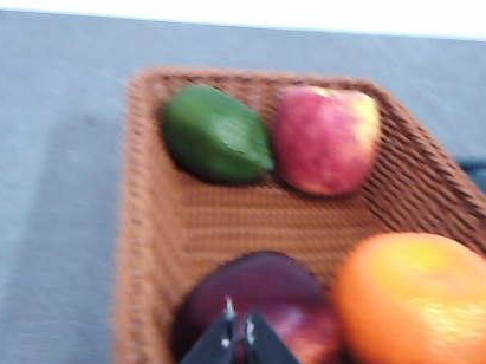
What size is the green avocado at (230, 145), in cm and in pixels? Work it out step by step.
Real size ≈ 8.2 cm
Edge pixels: (164, 106), (269, 169)
Size in pixels = √((269 − 164)² + (169 − 106)²) = 122 px
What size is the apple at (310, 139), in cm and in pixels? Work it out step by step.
Real size ≈ 6.8 cm
Edge pixels: (272, 136), (377, 146)
Size in pixels = √((377 − 272)² + (146 − 136)²) = 105 px
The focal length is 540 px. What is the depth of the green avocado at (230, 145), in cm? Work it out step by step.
Depth = focal length × real size ÷ size in pixels = 540 × 8.2 ÷ 122 = 36.3 cm
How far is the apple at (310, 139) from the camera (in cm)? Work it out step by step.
Depth = focal length × real size ÷ size in pixels = 540 × 6.8 ÷ 105 = 35.0 cm
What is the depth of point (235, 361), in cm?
10.8
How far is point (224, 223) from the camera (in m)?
0.339
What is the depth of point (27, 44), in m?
0.564
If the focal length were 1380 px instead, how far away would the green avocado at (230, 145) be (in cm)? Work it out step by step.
Depth = focal length × real size ÷ size in pixels = 1380 × 8.2 ÷ 122 = 92.8 cm
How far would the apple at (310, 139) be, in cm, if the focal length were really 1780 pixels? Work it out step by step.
Depth = focal length × real size ÷ size in pixels = 1780 × 6.8 ÷ 105 = 115.3 cm
